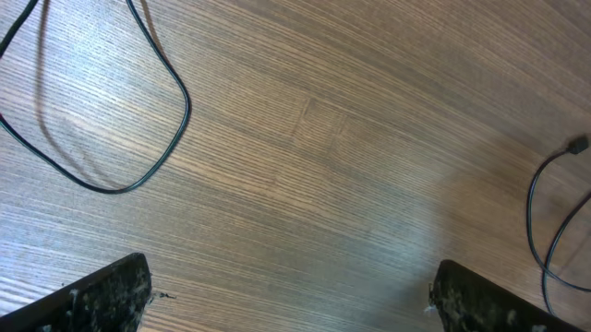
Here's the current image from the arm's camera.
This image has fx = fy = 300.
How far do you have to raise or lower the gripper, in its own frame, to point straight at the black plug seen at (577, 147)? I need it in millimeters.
down by 51
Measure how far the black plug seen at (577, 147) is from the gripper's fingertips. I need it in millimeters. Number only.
389
